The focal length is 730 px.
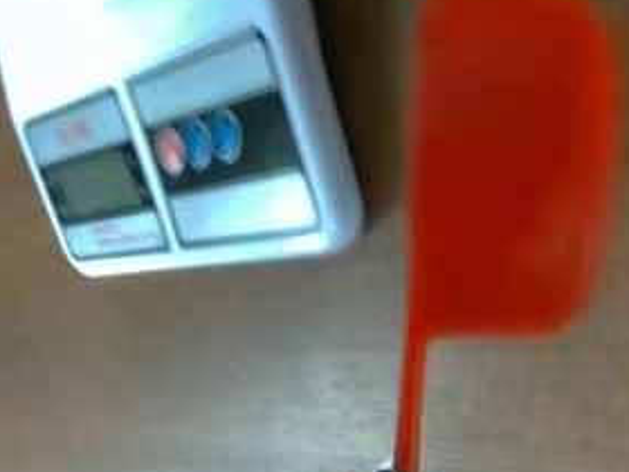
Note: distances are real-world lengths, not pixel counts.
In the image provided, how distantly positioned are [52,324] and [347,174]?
8.60 inches

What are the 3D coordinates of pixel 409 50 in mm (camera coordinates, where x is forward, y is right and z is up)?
(190, 25, 48)

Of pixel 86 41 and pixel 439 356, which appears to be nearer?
pixel 439 356

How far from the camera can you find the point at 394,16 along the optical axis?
191mm

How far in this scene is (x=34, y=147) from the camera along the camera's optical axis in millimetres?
296

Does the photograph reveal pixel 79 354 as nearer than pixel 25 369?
Yes

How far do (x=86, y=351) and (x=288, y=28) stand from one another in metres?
0.211

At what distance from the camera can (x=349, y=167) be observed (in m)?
0.203

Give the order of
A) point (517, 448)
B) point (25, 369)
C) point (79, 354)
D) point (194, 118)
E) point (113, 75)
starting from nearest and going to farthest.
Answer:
point (517, 448), point (194, 118), point (113, 75), point (79, 354), point (25, 369)

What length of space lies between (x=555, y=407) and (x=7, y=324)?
1.026 feet

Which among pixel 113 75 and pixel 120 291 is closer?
pixel 113 75

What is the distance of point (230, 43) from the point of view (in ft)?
0.676

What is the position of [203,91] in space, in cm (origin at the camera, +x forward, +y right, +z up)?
(22.0, -3.1, 4.2)

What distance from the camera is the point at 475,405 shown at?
0.196 meters

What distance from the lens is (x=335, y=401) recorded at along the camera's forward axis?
0.774ft

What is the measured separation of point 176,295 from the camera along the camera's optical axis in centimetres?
28.7

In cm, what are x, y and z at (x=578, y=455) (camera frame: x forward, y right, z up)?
(17.6, 6.7, -5.6)

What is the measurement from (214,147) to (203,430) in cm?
12.5

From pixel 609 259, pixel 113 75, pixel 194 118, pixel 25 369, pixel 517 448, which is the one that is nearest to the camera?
pixel 609 259

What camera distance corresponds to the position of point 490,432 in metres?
0.194

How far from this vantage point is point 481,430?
0.196 m

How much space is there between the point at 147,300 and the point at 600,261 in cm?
19.3

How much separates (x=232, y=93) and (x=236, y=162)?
20 mm
